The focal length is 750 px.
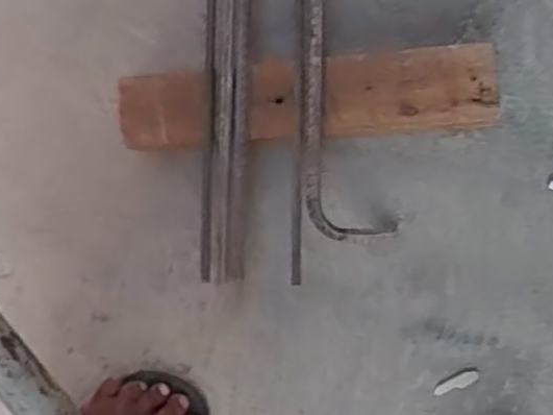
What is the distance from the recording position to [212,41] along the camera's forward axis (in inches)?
27.56

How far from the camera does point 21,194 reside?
31.29 inches

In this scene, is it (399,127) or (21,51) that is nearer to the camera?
(399,127)

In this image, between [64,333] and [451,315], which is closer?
[451,315]

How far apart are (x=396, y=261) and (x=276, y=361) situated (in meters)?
0.158

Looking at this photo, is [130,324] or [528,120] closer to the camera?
[528,120]

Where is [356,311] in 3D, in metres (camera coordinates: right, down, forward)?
(0.077, 0.100, 0.728)

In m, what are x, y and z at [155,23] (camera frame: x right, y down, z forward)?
(-0.120, -0.183, 0.749)

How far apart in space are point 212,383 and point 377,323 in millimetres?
177

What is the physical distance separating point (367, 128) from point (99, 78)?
0.283 metres

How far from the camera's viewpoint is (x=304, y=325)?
2.434 ft

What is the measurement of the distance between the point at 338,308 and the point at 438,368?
11.0 cm

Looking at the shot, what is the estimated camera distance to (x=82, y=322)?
2.573 ft

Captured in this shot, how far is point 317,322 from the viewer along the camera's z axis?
740 mm

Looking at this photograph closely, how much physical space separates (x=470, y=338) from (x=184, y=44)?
39.5 cm

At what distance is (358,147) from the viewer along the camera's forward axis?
73.2 cm

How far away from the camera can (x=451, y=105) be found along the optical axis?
66.6 cm

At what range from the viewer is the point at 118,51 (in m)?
0.761

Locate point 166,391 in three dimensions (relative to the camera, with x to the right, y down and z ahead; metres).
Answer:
(-0.110, 0.183, 0.751)

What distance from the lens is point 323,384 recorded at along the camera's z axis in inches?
29.46

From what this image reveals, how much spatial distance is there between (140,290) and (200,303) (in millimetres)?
65
